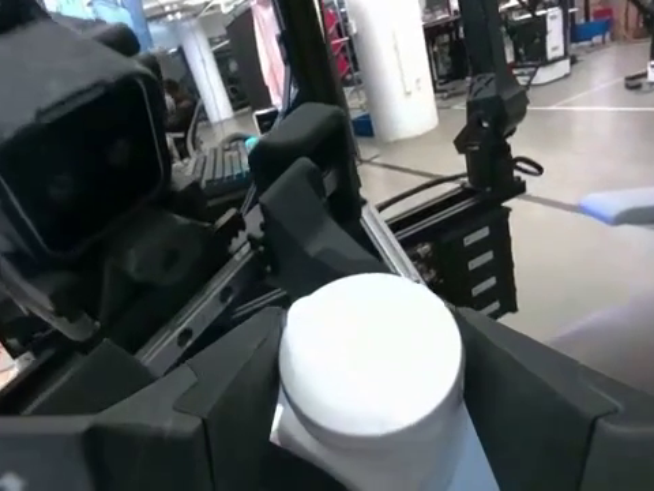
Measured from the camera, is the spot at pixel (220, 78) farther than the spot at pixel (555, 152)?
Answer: yes
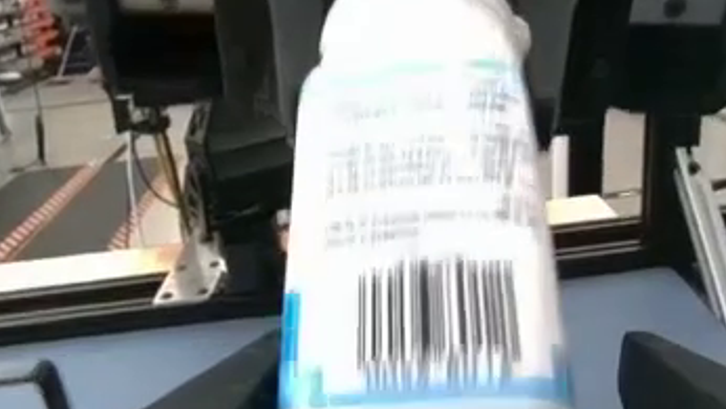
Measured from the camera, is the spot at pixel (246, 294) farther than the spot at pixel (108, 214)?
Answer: no
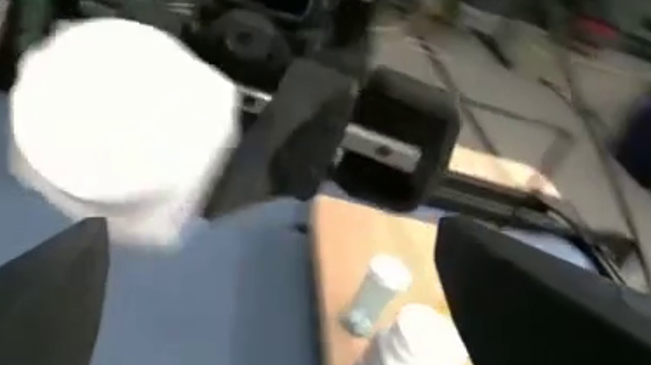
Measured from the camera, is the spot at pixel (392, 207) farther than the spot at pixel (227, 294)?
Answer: no
